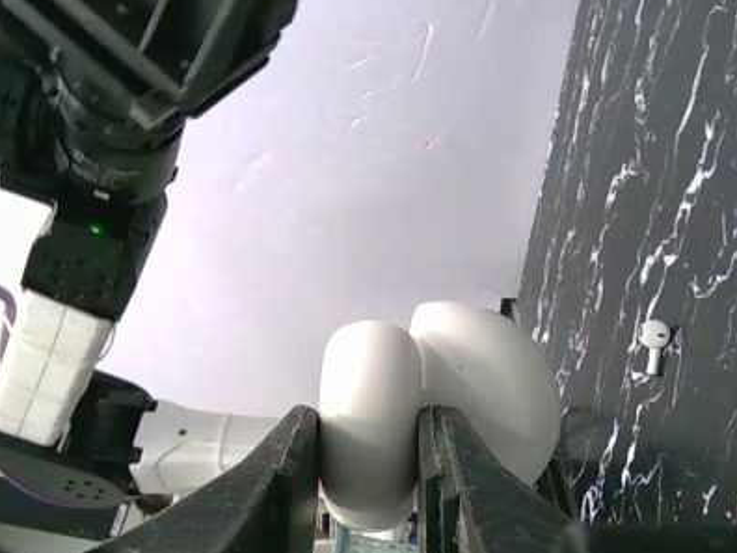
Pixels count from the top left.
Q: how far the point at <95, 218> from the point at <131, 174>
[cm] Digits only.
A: 4.3
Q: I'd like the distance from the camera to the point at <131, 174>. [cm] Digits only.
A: 36.7
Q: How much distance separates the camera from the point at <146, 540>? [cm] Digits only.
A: 7.7
